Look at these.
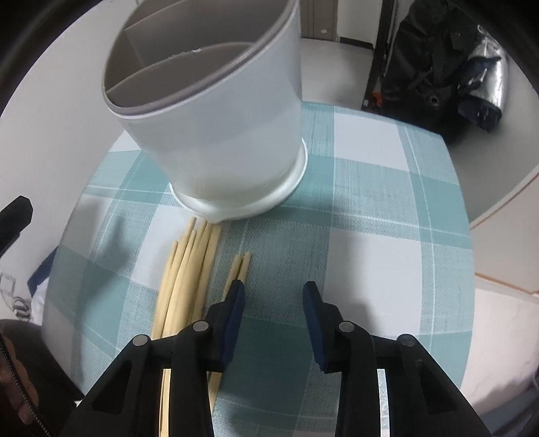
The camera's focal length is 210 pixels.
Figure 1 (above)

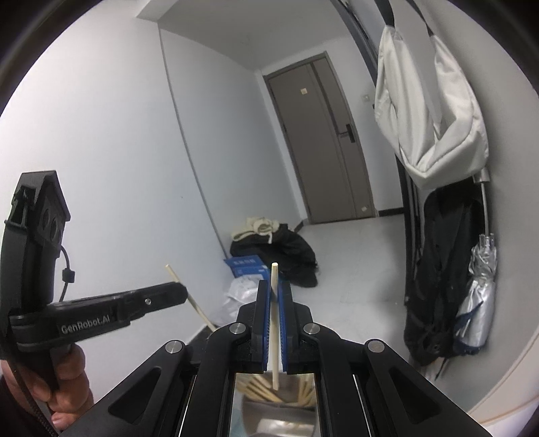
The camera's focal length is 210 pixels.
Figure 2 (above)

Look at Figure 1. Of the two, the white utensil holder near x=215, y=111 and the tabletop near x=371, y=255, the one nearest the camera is the white utensil holder.
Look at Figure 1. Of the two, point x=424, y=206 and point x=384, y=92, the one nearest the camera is point x=424, y=206.
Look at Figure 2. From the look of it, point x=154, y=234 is 95.9 centimeters from the camera.
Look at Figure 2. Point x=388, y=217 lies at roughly 206.4 centimeters from the camera.
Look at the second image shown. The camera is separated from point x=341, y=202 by 233.1 centimeters.
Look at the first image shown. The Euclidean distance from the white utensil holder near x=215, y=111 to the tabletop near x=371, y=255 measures 12.5 centimeters.
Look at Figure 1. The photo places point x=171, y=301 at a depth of 12.4 centimeters.
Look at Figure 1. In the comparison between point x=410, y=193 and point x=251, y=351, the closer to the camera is point x=251, y=351.
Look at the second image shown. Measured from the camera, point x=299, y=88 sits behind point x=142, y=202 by 103.4 centimeters.
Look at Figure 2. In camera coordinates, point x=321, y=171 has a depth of 228.5 centimeters.
